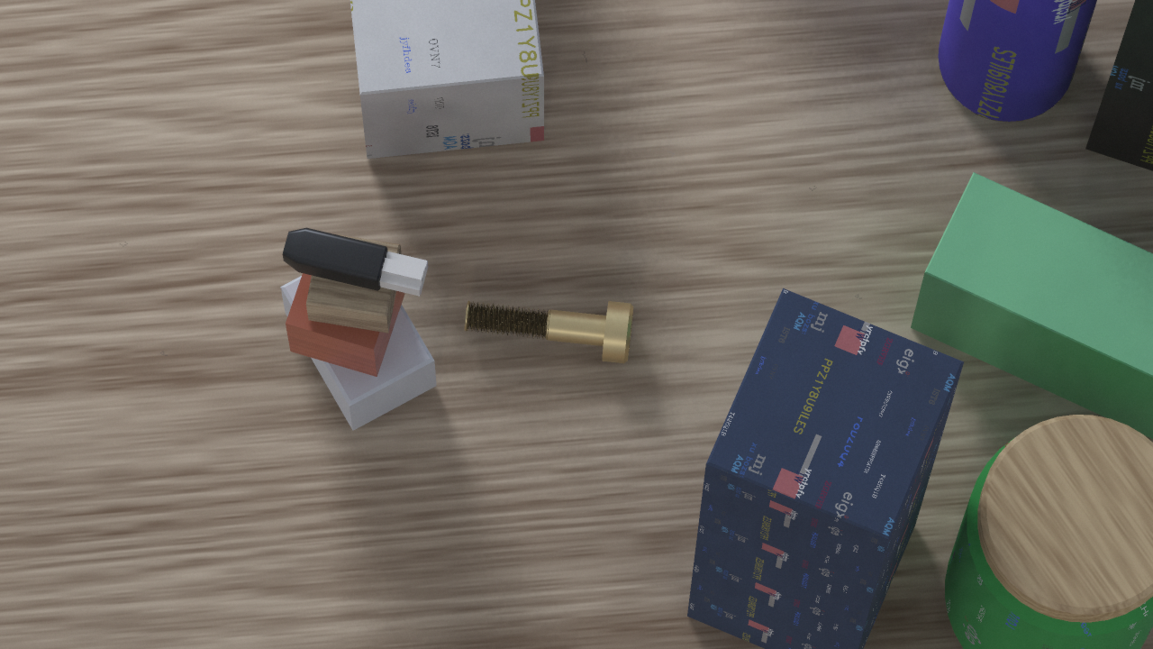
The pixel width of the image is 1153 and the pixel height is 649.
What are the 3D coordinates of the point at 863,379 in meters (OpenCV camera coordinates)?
(0.095, 0.018, 1.469)

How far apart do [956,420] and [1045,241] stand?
0.087m

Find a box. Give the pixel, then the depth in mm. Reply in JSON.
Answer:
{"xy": [817, 479], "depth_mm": 1458}

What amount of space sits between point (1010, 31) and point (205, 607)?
14.38 inches

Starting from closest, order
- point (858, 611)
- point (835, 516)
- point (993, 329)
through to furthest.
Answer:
1. point (835, 516)
2. point (858, 611)
3. point (993, 329)

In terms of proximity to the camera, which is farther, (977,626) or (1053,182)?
(1053,182)

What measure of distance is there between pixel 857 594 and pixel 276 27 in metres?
0.357

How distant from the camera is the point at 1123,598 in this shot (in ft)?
5.043

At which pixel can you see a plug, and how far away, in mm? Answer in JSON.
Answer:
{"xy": [353, 261], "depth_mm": 1589}

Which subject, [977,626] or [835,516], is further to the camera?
[977,626]

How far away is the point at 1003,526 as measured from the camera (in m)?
1.545

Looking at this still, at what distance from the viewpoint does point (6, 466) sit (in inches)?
65.77

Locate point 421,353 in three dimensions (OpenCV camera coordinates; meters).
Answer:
(-0.058, 0.011, 1.649)

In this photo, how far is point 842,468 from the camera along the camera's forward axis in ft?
4.787

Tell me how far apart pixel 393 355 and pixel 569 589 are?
4.30 inches

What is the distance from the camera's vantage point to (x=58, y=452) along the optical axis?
1.672m

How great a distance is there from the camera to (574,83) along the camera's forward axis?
5.641 feet

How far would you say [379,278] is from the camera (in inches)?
62.59

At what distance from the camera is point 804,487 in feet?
4.780
